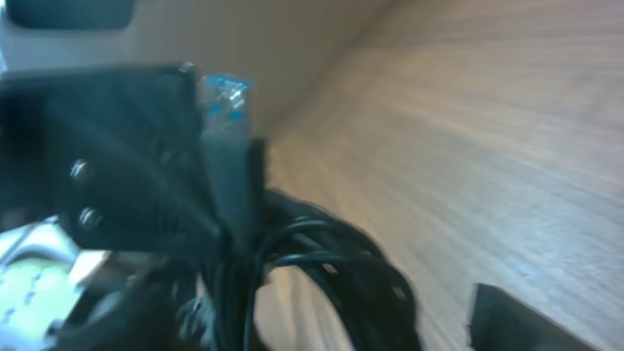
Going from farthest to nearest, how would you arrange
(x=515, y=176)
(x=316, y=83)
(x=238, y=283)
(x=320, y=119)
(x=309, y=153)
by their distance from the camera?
(x=316, y=83) → (x=320, y=119) → (x=309, y=153) → (x=515, y=176) → (x=238, y=283)

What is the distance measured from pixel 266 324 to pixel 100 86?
0.360 meters

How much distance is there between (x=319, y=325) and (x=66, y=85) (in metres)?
0.311

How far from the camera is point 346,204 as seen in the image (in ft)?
1.536

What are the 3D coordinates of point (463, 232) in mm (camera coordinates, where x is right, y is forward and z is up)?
(126, 313, -47)

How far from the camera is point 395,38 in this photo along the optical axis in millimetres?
694

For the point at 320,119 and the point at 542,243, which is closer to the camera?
the point at 542,243

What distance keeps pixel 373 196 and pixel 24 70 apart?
351 mm

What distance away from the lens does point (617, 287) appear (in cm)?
21.0

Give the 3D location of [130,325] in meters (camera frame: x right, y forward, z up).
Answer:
(-0.034, 0.074, -0.028)

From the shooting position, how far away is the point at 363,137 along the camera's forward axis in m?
0.545

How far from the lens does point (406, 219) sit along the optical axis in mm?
374

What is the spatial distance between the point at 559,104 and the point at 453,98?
13.3 centimetres

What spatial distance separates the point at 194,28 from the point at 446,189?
0.653 m

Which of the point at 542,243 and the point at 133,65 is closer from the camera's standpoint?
the point at 133,65

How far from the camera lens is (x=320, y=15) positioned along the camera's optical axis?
0.850m

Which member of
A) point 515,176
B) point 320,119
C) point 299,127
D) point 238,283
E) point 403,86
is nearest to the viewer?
point 238,283

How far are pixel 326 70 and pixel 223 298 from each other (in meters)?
0.809

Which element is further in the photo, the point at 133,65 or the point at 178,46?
the point at 178,46

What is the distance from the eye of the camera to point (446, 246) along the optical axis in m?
0.317

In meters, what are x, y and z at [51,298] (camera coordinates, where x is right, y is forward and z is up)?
(-0.227, 0.345, -0.107)

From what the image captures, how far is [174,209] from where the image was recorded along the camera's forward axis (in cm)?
12.4

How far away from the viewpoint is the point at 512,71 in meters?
0.394
